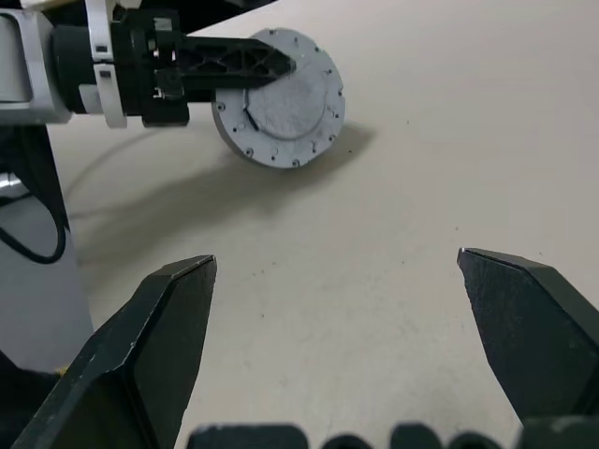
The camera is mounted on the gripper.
The distance between the lens and pixel (210, 246) is 22.9 cm.
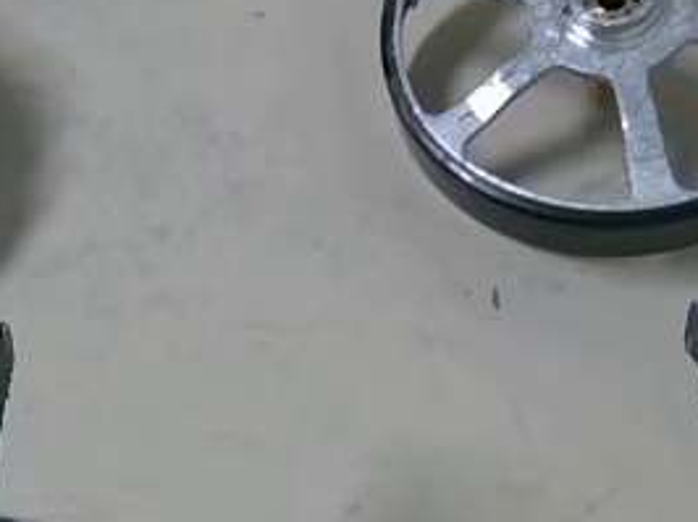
The distance between the lens and pixel (329, 221) is 18.8 cm.
